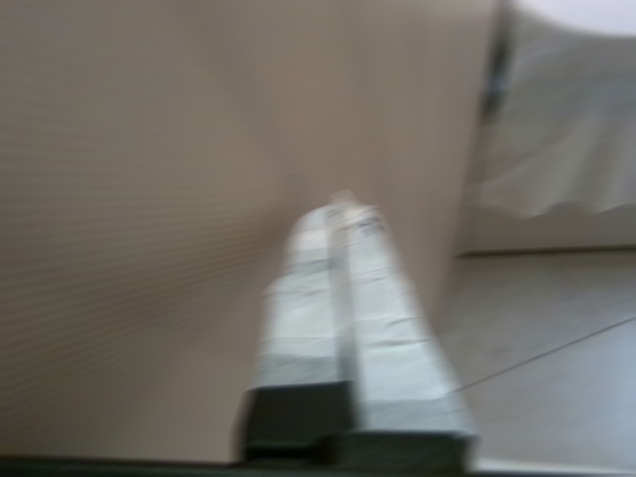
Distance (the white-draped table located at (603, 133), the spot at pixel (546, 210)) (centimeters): 17.8
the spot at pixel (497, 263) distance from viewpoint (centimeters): 84.2
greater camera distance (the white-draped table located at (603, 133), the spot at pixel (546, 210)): spot at pixel (546, 210)
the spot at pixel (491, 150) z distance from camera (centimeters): 51.6
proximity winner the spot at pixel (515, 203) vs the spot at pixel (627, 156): spot at pixel (627, 156)
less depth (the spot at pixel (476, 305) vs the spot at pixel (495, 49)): spot at pixel (495, 49)
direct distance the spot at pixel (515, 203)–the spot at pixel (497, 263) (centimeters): 25.8
